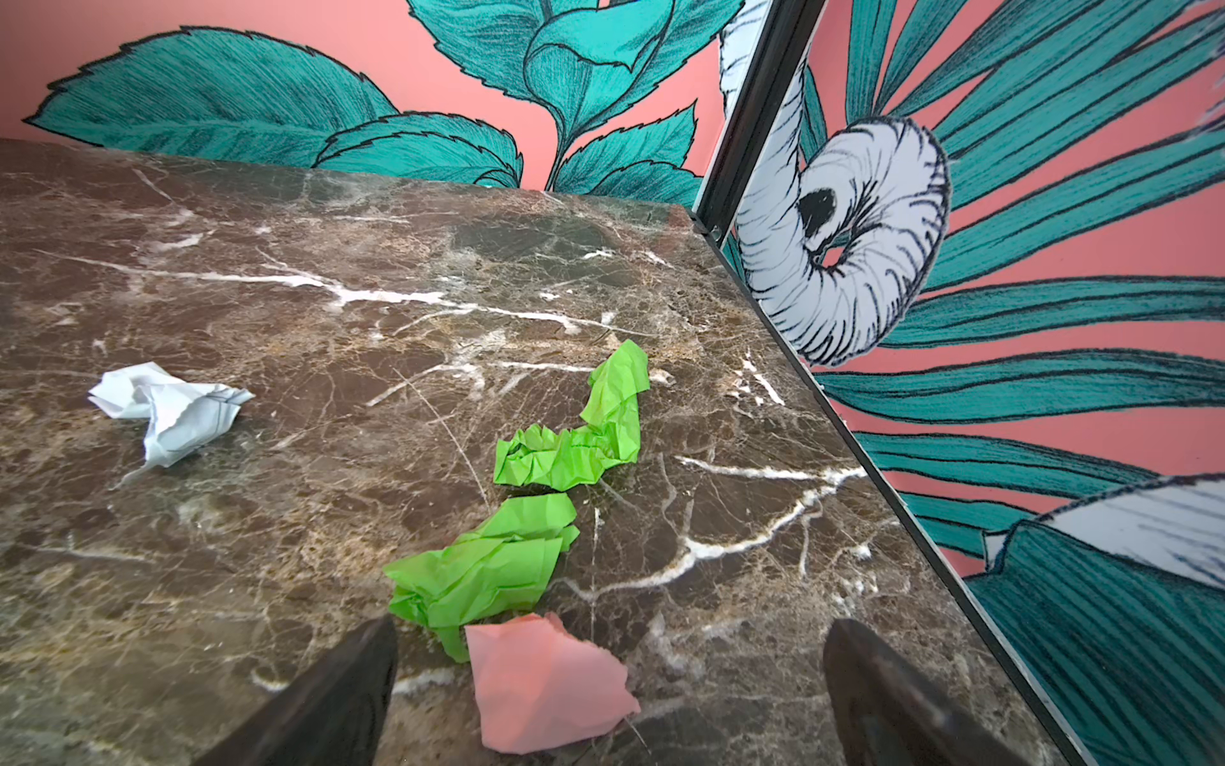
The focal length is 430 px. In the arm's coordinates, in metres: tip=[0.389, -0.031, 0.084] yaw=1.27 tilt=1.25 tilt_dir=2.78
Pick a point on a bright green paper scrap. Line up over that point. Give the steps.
Bright green paper scrap: pixel (487, 576)
Going straight down, the gripper lands at: (568, 709)
Error right in the image ≈ -0.031 m
Error up in the image ≈ 0.034 m
Image right, in the arm's axes = (cos(yaw), sin(yaw)) = (cos(1.27), sin(1.27)) = (0.296, 0.955)
Image up, in the arm's axes = (-sin(yaw), cos(yaw)) = (-0.955, 0.296)
Move = error right × image right + error up × image up = -0.031 × (0.296, 0.955) + 0.034 × (-0.955, 0.296) = (-0.042, -0.020) m
New position = tip + move = (0.389, -0.031) + (-0.042, -0.020) = (0.347, -0.051) m
Length of the move = √((-0.042)² + (-0.020)²) = 0.047 m
Lined up already (within 0.02 m)? 0.047 ≥ 0.02, so no
